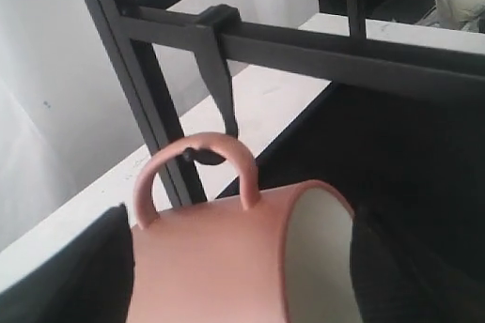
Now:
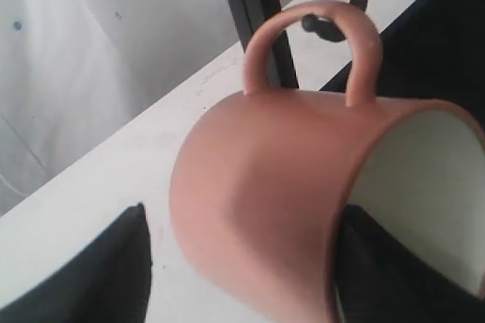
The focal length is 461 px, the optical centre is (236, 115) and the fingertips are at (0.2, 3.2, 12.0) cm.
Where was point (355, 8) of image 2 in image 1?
[230, 138]
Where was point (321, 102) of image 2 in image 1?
[220, 211]
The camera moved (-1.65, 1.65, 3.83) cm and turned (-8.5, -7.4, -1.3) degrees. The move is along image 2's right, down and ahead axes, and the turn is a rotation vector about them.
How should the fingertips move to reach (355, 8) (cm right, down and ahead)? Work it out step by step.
In image 1: (230, 138)
Lens distortion: small
Without the rotation = (230, 138) rotated by (8.5, 7.4, 1.3) degrees = (290, 70)
Disparity in x = 290 − 355 = -65 px
Pixels from centre = 290 − 236 = 54 px
Depth = (focal length × move right − pixels from centre × move ahead) / disparity = (461 × (-1.65) − 54 × 3.83) / (-65) = (-760.65 − 206.82) / (-65) = -967.47 / (-65) = 14.9 cm
Right of the camera = (x − centre x) × depth / focal length = (355 − 236) × 14.9 / 461 = 3.8 cm
Down from the camera = (y − centre y) × depth / focal length = (8 − 115) × 14.9 / 461 = -3.5 cm
From the fingertips = (right, down, depth) − fingertips = (3.8, -3.5, 14.9) − (0.2, 3.2, 12.0) = (3.6, -6.7, 2.9) cm
Would closing now pinch that exact spot? no
